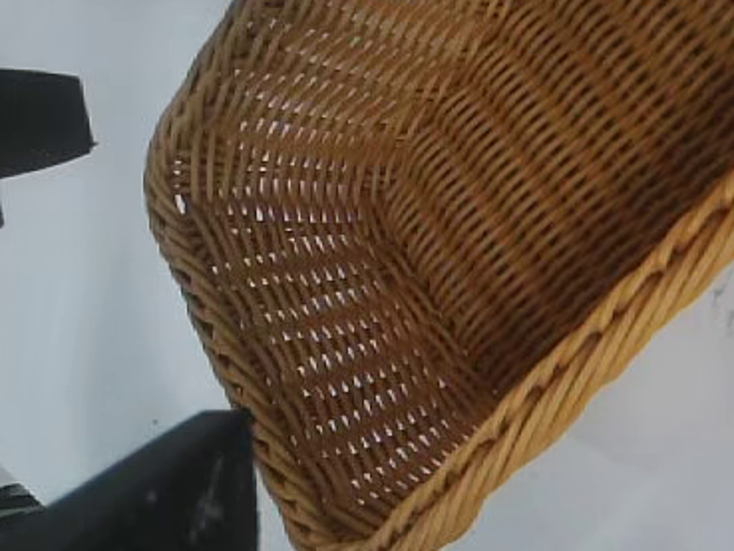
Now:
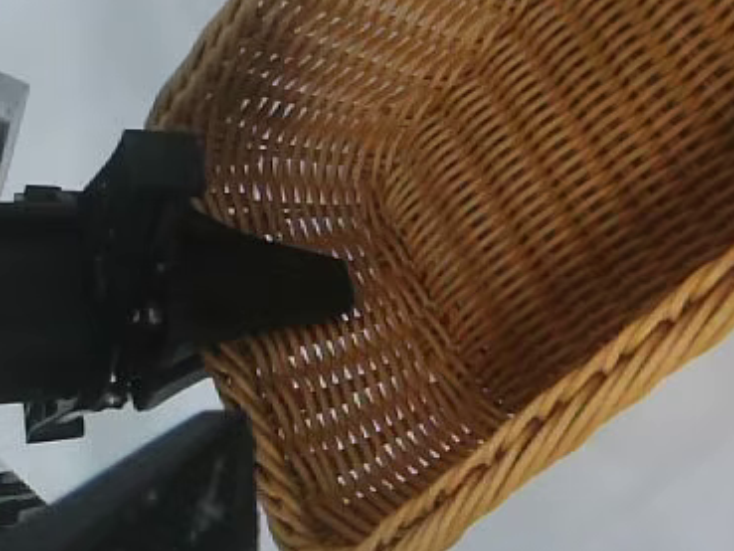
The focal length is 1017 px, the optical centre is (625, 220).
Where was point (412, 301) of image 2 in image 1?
[418, 310]
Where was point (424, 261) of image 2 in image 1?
[427, 270]
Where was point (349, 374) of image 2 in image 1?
[358, 383]
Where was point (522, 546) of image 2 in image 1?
out of view
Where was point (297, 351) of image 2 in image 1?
[306, 361]
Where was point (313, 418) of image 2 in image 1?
[324, 425]
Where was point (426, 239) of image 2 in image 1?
[427, 248]
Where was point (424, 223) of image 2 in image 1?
[424, 233]
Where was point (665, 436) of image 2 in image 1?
[669, 445]
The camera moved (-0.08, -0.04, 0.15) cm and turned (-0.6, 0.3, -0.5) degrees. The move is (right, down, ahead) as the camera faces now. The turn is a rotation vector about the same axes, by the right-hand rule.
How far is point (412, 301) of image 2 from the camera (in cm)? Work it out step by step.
Same point in image 1: (418, 310)
Lens distortion: small
With the camera's turn undone = (418, 310) rotated by (0.6, -0.3, 0.5) degrees = (412, 298)
Parallax in y = 298 - 301 = -3 px, too small to triangulate
Estimated depth ≈ 36.4 cm
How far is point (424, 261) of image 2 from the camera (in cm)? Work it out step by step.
Same point in image 1: (427, 270)
Lens distortion: small
With the camera's turn undone = (427, 270) rotated by (0.6, -0.3, 0.5) degrees = (421, 258)
Parallax in x = 421 - 424 = -3 px, too small to triangulate
Estimated depth ≈ 37.4 cm
